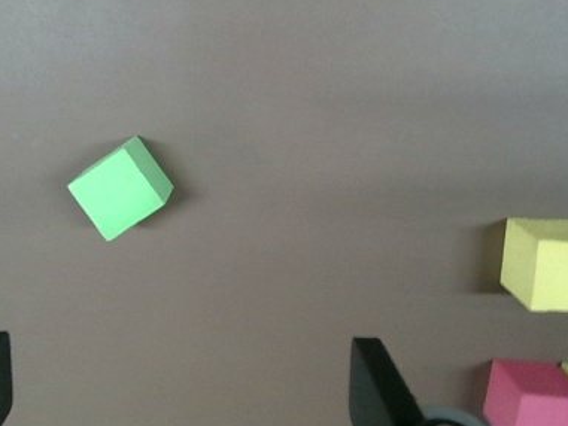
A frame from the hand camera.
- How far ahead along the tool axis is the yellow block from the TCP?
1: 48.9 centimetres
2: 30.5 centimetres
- 2
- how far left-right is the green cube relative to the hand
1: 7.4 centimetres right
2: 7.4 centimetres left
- 2
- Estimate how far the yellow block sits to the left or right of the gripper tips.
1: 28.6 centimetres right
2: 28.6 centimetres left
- 1
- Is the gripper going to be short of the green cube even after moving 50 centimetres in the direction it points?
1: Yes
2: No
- 2
